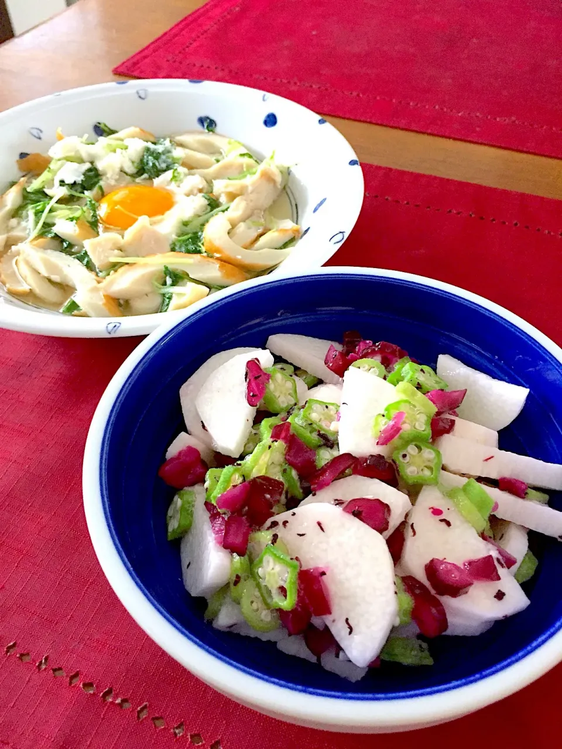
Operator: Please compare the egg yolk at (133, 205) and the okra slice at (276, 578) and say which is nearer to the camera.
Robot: The okra slice.
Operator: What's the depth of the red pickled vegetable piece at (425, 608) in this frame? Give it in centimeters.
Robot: 25.5 cm.
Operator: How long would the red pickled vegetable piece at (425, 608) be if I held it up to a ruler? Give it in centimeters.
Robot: 1.9 cm.
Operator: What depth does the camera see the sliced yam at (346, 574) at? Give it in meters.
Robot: 0.254 m.
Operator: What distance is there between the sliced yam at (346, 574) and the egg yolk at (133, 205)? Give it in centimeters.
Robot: 28.3 cm.
